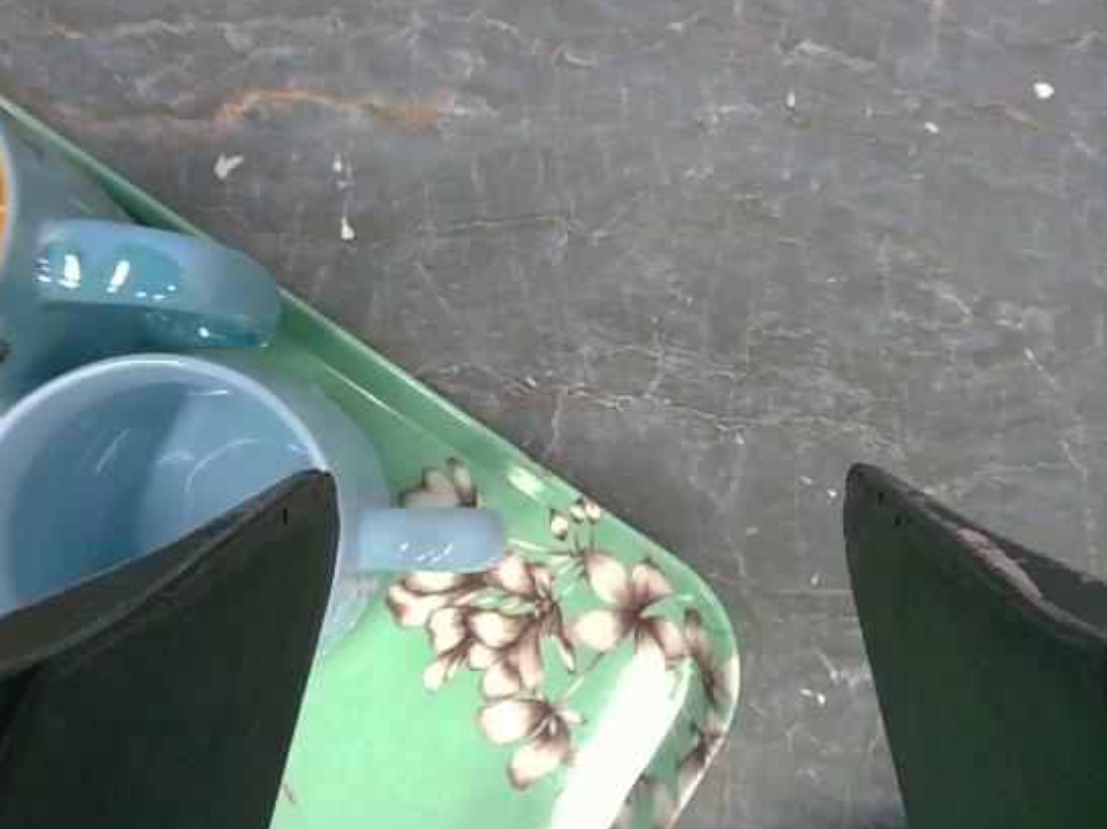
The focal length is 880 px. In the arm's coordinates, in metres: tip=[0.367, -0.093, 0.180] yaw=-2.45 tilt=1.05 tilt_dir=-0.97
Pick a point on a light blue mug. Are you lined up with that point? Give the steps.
Light blue mug: pixel (151, 438)
Where the gripper would land if it went straight down: (518, 508)
Error right in the image ≈ -0.118 m
Error up in the image ≈ 0.022 m
Image right, in the arm's axes = (cos(yaw), sin(yaw)) = (cos(-2.45), sin(-2.45)) = (-0.770, -0.638)
Image up, in the arm's axes = (-sin(yaw), cos(yaw)) = (0.638, -0.770)
Move = error right * image right + error up * image up = -0.118 * (-0.770, -0.638) + 0.022 * (0.638, -0.770) = (0.105, 0.058) m
Goal = tip + move = (0.367, -0.093) + (0.105, 0.058) = (0.472, -0.035) m
Distance to move = sqrt(0.105^2 + 0.058^2) = 0.120 m
Lined up (within 0.02 m)? 0.120 >= 0.02, so no
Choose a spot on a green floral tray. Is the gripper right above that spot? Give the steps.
Green floral tray: pixel (522, 702)
Where the gripper would land if it went straight down: (518, 508)
Error right in the image ≈ 0.002 m
Error up in the image ≈ -0.065 m
Image right, in the arm's axes = (cos(yaw), sin(yaw)) = (cos(-2.45), sin(-2.45)) = (-0.770, -0.638)
Image up, in the arm's axes = (-sin(yaw), cos(yaw)) = (0.638, -0.770)
Move = error right * image right + error up * image up = 0.002 * (-0.770, -0.638) + (-0.065) * (0.638, -0.770) = (-0.043, 0.049) m
Goal = tip + move = (0.367, -0.093) + (-0.043, 0.049) = (0.324, -0.044) m
Distance to move = sqrt((-0.043)^2 + 0.049^2) = 0.065 m
Lined up (within 0.02 m)? 0.065 >= 0.02, so no
